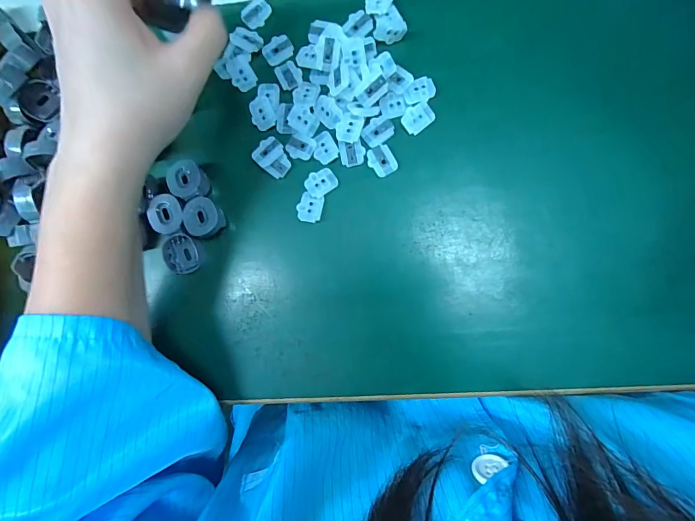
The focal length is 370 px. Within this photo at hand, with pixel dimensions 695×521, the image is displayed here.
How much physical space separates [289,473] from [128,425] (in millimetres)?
94

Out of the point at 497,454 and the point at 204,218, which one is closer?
the point at 497,454

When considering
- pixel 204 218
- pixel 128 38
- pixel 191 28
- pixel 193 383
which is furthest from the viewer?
pixel 204 218

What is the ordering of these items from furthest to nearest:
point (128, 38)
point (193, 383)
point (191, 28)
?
point (193, 383), point (191, 28), point (128, 38)

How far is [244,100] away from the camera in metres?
0.275

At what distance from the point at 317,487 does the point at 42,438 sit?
0.141 metres

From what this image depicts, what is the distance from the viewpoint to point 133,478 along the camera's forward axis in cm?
19.0

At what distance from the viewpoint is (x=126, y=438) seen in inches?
8.13

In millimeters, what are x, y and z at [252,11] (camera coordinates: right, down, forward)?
(-71, -187, 278)

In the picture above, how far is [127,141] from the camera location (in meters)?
0.182

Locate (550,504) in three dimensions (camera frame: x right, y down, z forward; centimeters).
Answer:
(9.7, 11.6, 17.7)

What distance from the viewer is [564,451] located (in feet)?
0.634

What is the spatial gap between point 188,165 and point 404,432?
23.8cm

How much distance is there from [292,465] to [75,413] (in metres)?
0.115

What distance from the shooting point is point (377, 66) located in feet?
0.844

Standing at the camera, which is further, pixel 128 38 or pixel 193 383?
pixel 193 383

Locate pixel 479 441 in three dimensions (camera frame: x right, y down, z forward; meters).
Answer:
(0.077, 0.106, 0.216)

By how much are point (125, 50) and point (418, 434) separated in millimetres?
267

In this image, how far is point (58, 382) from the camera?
7.06 inches

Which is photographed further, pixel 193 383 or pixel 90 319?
pixel 193 383

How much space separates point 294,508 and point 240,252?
16.5cm

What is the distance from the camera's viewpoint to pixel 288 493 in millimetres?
196

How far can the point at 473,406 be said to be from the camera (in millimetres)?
263
